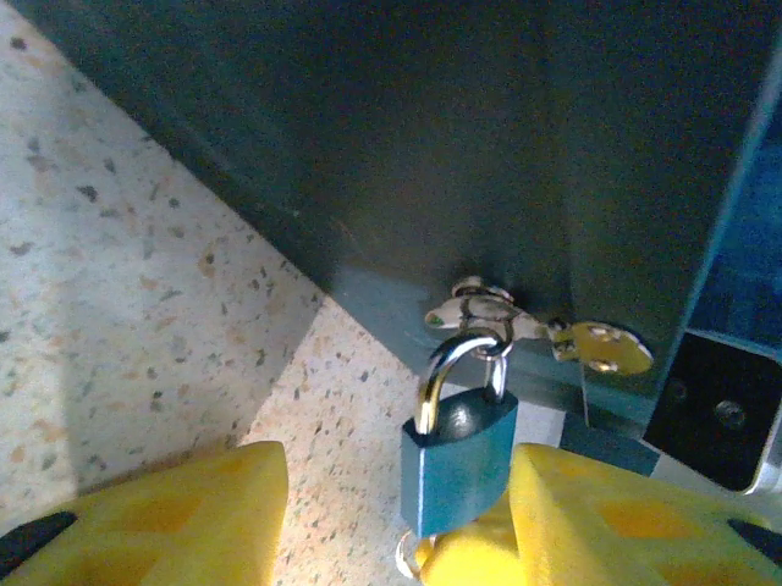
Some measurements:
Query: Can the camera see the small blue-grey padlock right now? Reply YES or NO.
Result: YES
